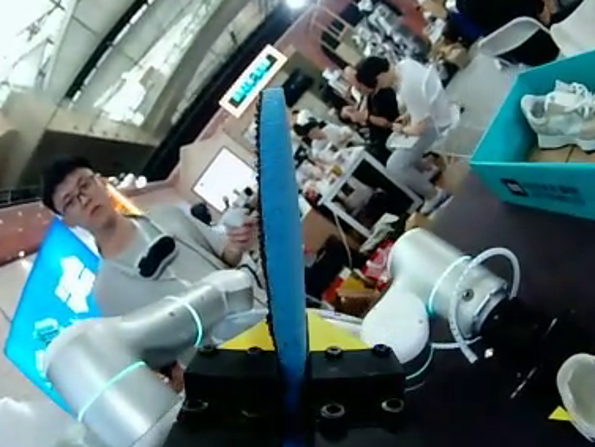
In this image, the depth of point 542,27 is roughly 43in.
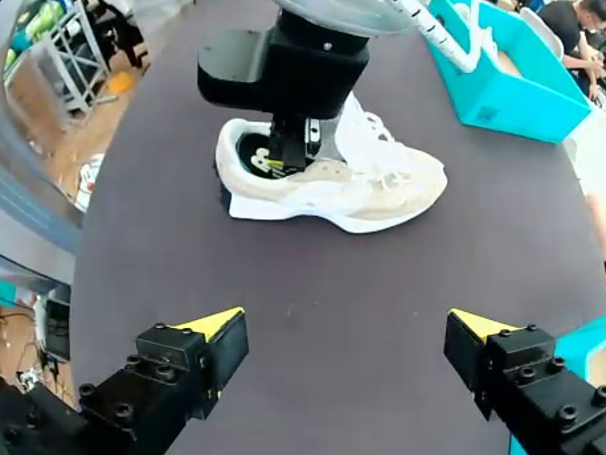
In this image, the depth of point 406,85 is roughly 18in.
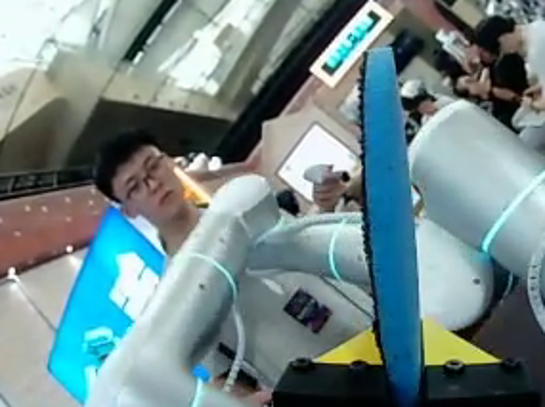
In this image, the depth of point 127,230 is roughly 55in.
